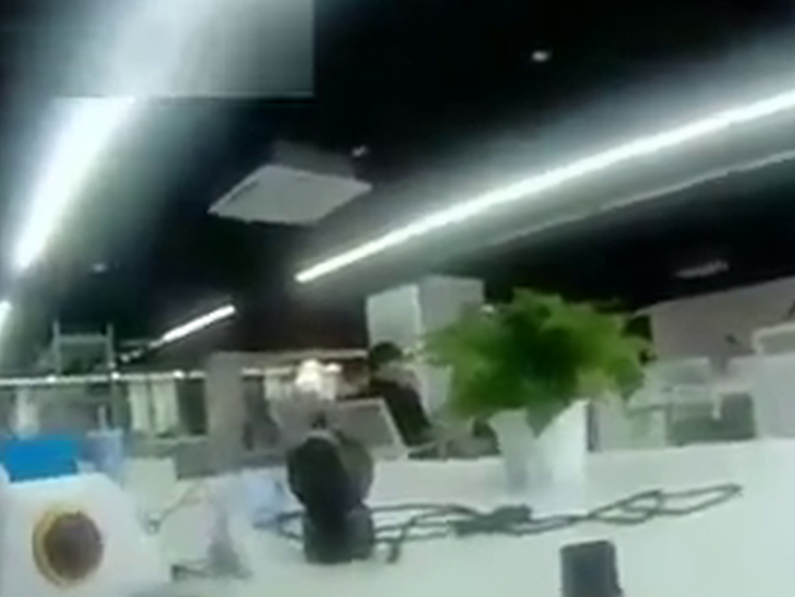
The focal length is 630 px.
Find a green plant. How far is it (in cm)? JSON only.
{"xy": [530, 356], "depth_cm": 91.9}
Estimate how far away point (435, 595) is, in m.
0.469
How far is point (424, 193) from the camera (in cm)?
461.7
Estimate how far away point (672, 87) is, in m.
3.495
